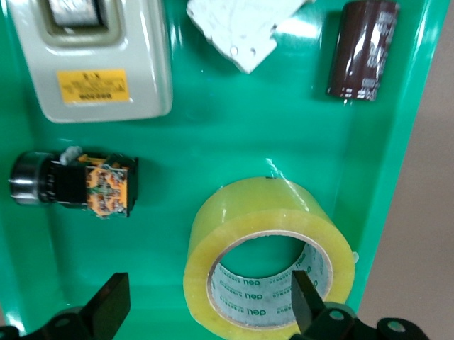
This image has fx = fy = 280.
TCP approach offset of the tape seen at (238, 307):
3 centimeters
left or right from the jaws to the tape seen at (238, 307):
right
